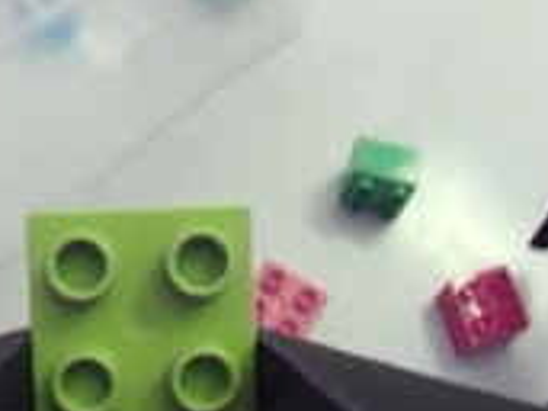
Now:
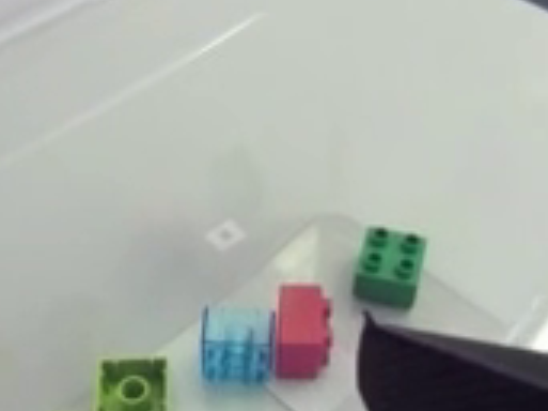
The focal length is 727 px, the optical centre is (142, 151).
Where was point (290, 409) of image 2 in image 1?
[87, 54]
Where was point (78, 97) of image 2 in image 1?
out of view
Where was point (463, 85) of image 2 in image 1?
out of view
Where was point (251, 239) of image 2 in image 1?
out of view
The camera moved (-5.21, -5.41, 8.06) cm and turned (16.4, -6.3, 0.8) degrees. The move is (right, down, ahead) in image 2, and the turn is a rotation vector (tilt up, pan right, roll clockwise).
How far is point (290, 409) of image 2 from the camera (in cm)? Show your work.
Same point in image 1: (87, 54)
Lens distortion: too large to triangulate
Depth by eye ≈ 30.7 cm
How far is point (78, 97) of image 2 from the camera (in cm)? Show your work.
Same point in image 1: out of view, so can't triangulate
Depth by eye ≈ 25.6 cm
